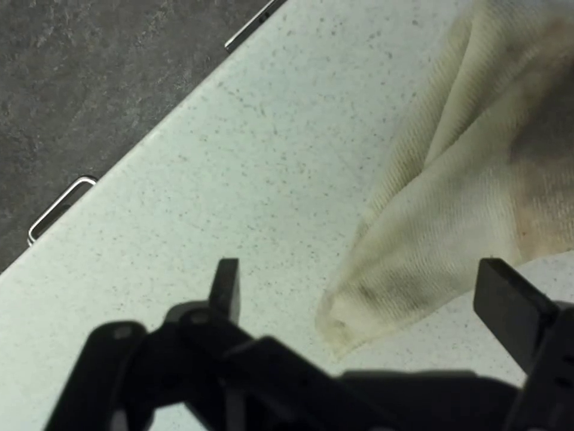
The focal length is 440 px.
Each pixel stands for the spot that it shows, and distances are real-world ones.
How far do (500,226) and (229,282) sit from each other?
5.81 inches

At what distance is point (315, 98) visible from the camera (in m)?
0.225

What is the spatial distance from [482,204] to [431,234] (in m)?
0.027

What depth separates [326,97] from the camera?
22.4cm

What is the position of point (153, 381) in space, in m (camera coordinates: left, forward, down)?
(0.034, 0.111, 0.042)

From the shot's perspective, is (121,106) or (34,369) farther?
(121,106)

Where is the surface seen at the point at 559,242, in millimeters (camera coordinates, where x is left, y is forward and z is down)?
(-133, 220, 13)

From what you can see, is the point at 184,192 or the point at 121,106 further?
the point at 121,106

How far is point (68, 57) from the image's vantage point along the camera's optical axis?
1.118 meters

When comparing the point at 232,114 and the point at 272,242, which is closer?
the point at 232,114

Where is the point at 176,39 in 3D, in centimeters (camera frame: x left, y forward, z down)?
(27.3, 107.3, -43.4)

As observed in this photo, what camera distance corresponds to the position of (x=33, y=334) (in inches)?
13.09

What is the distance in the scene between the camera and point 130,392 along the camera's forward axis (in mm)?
92

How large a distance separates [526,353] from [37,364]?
1.178ft

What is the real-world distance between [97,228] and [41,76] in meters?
1.093

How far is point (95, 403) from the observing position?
0.084 m

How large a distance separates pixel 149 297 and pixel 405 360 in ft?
0.602

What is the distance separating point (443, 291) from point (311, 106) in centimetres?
11.7

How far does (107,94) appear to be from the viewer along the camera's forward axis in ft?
3.803

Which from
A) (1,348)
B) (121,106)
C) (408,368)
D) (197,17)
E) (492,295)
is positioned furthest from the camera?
(121,106)

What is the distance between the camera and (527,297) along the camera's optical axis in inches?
5.16

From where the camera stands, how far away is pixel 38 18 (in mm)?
1076

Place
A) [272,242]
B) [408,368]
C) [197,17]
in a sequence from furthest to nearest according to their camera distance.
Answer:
[197,17], [408,368], [272,242]
